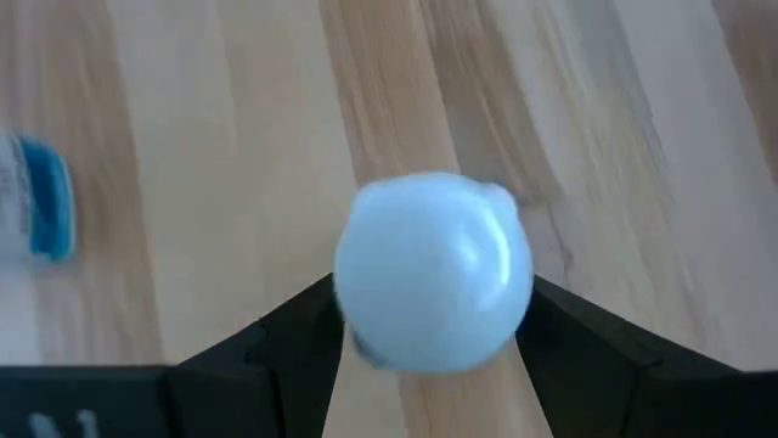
[request] Suppose the blue label at [38, 201] and the round white-capped medicine bottle at [433, 270] traded spots. Would the blue label at [38, 201] then be nearer the camera than the round white-capped medicine bottle at [433, 270]?
[reply] Yes
[request] Suppose the picture is rotated 270 degrees clockwise. Is the blue label at [38, 201] then in the top or bottom half?
[reply] Bottom
[request] If I tell a helper to swap the round white-capped medicine bottle at [433, 270] with the blue label at [38, 201], in which direction would they carry the blue label at [38, 201] across the image, right or left?
[reply] Right
[request] With only the camera's flash as light, would the round white-capped medicine bottle at [433, 270] receive less flash light than the blue label at [38, 201]?
[reply] No
